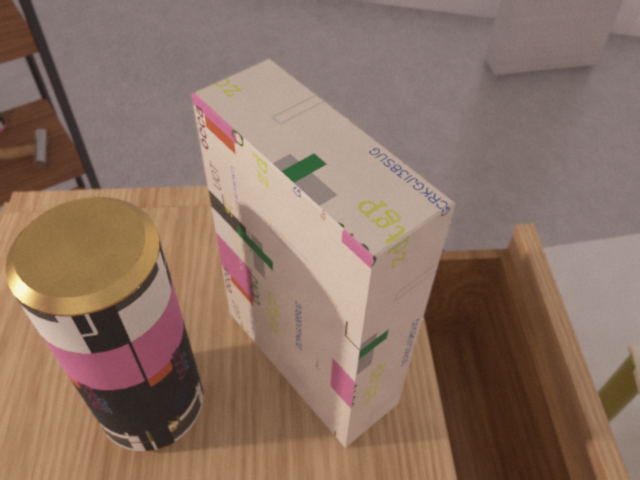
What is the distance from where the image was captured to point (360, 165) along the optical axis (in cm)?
20.8

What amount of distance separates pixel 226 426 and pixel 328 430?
5.2cm

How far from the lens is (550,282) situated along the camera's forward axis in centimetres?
39.8

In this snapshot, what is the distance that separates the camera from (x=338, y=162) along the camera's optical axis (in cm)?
20.9

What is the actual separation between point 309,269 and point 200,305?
14.9 centimetres

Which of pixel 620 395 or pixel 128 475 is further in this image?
pixel 620 395

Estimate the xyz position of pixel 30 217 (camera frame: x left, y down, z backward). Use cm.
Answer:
(18.9, -1.5, -39.7)

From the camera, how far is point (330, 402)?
0.942ft

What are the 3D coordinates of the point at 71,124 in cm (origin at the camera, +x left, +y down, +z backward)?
(51.8, -24.1, -126.9)

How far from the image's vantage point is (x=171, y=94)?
2076 mm

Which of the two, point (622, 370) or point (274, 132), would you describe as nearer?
point (274, 132)

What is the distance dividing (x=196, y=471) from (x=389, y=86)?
6.454 ft

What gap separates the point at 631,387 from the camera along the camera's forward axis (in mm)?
548

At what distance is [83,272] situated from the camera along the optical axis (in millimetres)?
207

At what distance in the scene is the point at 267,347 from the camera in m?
0.33

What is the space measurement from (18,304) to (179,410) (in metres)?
0.14

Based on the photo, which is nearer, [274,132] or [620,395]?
[274,132]

